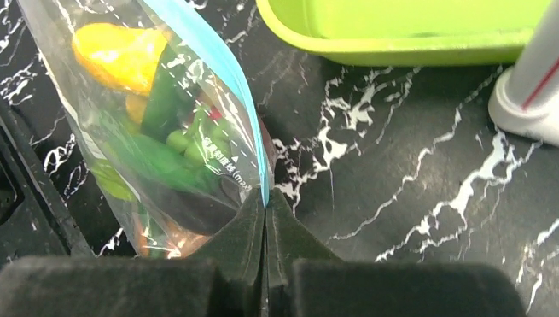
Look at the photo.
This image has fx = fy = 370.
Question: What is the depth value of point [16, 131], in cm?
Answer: Approximately 44.8 cm.

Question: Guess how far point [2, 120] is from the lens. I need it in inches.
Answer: Roughly 18.3 in from the viewpoint.

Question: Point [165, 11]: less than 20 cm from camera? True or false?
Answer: true

